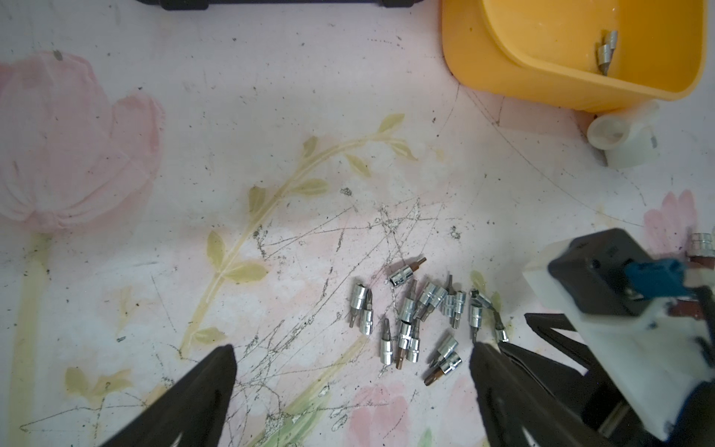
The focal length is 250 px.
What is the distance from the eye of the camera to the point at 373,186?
0.216m

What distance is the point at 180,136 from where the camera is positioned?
178mm

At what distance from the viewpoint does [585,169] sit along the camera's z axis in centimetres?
27.8

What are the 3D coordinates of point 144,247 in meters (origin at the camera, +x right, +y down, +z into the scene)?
(-0.144, 0.019, 0.173)

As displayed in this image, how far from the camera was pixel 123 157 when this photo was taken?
0.170m

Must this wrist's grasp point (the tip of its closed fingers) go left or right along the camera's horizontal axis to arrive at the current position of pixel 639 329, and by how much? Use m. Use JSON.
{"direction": "right", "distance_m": 0.134}

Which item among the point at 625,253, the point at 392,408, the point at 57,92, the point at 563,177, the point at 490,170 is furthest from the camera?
the point at 563,177

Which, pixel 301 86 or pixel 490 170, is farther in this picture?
pixel 490 170

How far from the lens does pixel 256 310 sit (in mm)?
192

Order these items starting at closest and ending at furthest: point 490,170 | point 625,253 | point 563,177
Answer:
point 625,253
point 490,170
point 563,177

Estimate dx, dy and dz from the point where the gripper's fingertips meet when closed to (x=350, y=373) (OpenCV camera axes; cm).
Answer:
(-0.2, 7.2, 11.5)

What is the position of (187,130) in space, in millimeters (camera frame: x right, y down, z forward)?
(-118, -59, 180)

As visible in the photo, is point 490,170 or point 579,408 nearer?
point 579,408

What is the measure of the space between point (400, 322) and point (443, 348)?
0.154 ft

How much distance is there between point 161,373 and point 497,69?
0.323 metres

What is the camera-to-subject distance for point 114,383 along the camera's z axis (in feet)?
0.553

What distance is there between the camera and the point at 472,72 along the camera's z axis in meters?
0.210

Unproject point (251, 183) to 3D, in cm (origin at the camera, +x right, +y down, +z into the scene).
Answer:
(-7.7, -2.5, 19.1)

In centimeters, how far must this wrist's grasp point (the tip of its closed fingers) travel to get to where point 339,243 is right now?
11.7

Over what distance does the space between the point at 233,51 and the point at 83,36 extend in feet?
0.296

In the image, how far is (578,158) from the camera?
0.905 feet

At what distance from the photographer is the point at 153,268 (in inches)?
6.87

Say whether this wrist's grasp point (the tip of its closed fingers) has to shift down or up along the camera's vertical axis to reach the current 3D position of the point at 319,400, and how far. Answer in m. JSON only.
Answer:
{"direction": "down", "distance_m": 0.089}

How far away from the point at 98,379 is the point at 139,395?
27mm

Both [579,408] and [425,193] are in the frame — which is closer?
[579,408]

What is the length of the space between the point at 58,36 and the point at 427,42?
0.883 ft

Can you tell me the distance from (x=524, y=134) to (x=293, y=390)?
1.016 feet
